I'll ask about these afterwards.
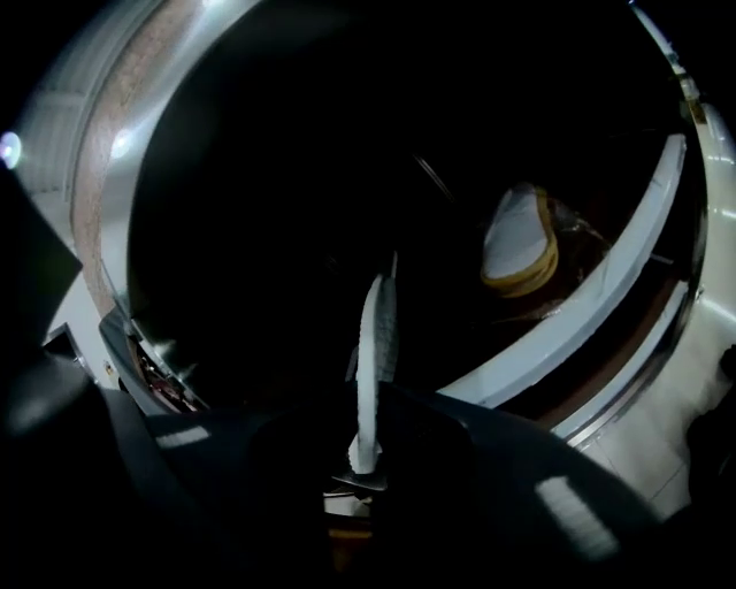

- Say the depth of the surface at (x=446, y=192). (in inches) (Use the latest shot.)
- ~14.0 inches
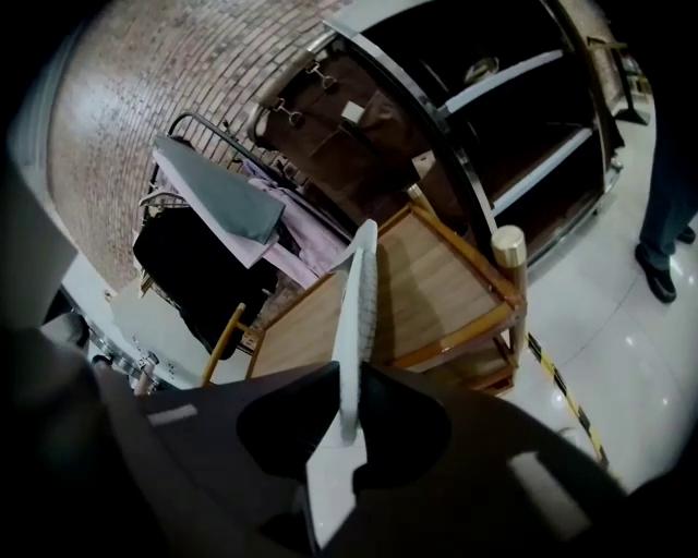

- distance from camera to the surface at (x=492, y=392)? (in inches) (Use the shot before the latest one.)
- ~3.7 inches
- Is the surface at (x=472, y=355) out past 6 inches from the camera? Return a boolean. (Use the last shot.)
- true
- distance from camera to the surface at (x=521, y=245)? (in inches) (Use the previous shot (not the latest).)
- ~5.0 inches
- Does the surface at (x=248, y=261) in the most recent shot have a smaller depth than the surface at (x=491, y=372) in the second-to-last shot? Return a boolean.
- false
